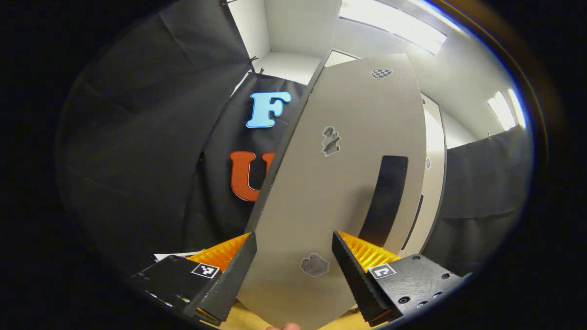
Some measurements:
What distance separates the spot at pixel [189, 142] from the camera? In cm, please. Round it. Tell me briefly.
About 65 centimetres.
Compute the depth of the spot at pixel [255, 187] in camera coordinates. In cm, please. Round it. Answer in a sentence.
It's about 87 centimetres away.
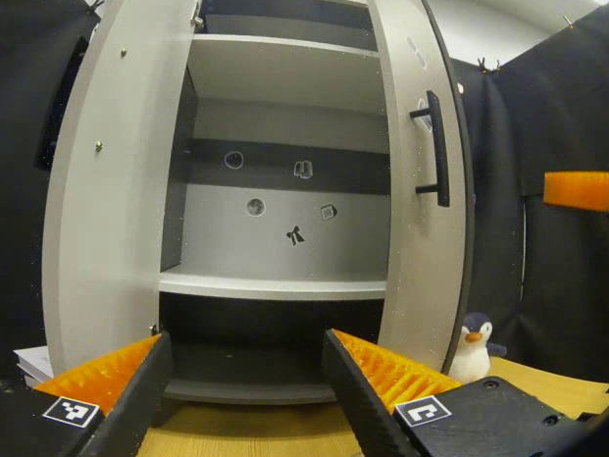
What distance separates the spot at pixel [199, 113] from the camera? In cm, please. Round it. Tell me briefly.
About 63 centimetres.
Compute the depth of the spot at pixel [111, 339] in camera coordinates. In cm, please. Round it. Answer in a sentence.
It's about 21 centimetres away.
